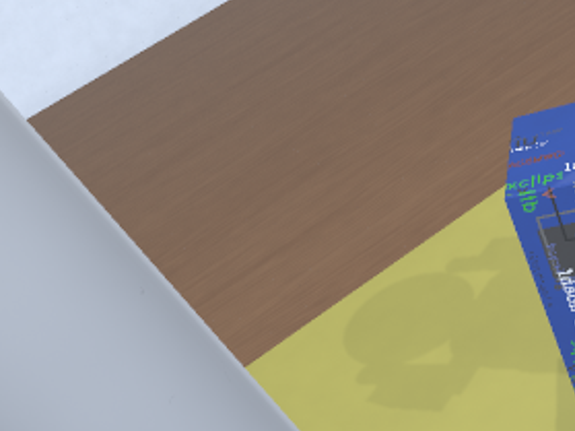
1. What's the z-distance of pixel (x=17, y=409) from the camera? Answer in a sentence.
Measured from the camera, pixel (x=17, y=409) is 22.3 cm away.
2. Does pixel (x=565, y=161) lie farther from the camera than pixel (x=87, y=401)?
Yes
3. Which one's further back, pixel (x=522, y=291) or pixel (x=429, y=58)? Answer in a sentence.
Of the two, pixel (x=522, y=291) and pixel (x=429, y=58), the farther is pixel (x=429, y=58).
